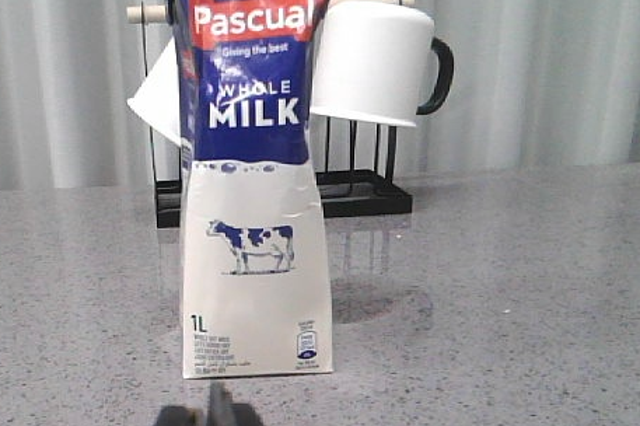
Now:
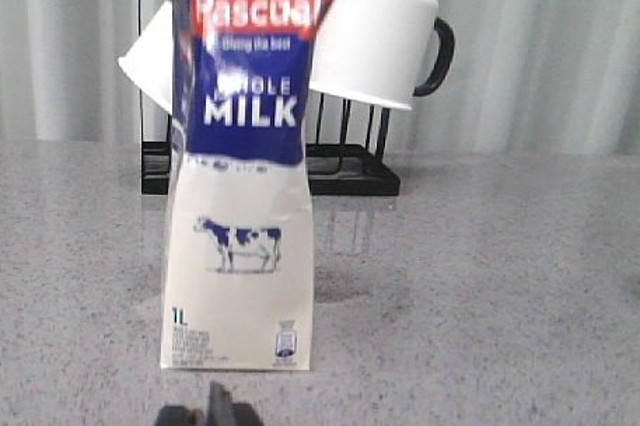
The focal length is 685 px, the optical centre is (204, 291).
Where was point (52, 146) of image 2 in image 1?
[69, 192]
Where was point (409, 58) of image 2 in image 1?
[409, 76]
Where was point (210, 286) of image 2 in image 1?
[227, 289]
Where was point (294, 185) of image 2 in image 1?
[302, 183]
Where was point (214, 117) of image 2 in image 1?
[219, 120]
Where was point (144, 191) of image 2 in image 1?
[160, 225]
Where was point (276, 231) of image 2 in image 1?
[288, 229]
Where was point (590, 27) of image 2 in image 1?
[587, 41]
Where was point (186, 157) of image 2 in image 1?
[195, 164]
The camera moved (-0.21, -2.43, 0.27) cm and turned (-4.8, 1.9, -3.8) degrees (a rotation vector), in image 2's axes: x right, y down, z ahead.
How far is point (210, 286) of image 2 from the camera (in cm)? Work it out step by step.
Same point in image 1: (227, 289)
Lens distortion: small
Without the rotation = (227, 289) rotated by (4.8, -1.9, 3.8) degrees = (206, 232)
Shift in y = 232 - 286 = -54 px
Pixels from centre = 232 - 291 = -59 px
Depth = (focal length * move down - pixels from centre * move ahead) / shift = (685 * (-2.43) - (-59) * 0.27) / (-54) = (-1664.55 - (-15.93)) / (-54) = -1648.62 / (-54) = 30.5 cm
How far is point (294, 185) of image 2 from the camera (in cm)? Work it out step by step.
Same point in image 1: (302, 183)
Lens distortion: small
Without the rotation = (302, 183) rotated by (4.8, -1.9, 3.8) degrees = (289, 130)
Shift in y = 130 - 185 = -55 px
Pixels from centre = 130 - 291 = -161 px
Depth = (focal length * move down - pixels from centre * move ahead) / shift = (685 * (-2.43) - (-161) * 0.27) / (-55) = (-1664.55 - (-43.47)) / (-55) = -1621.08 / (-55) = 29.5 cm
